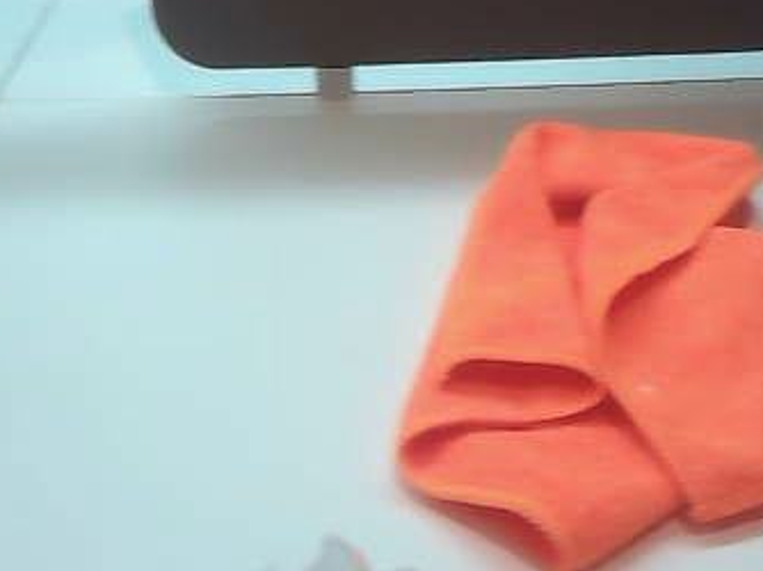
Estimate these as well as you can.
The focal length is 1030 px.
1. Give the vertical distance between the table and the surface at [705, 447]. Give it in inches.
0.7
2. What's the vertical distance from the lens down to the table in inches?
9.1
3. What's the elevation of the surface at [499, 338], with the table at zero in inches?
0.9
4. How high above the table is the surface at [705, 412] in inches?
0.6
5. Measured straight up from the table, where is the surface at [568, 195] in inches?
0.7
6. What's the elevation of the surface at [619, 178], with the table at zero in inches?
0.9
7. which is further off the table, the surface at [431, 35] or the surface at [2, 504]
surface at [431, 35]
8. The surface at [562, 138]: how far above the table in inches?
1.2
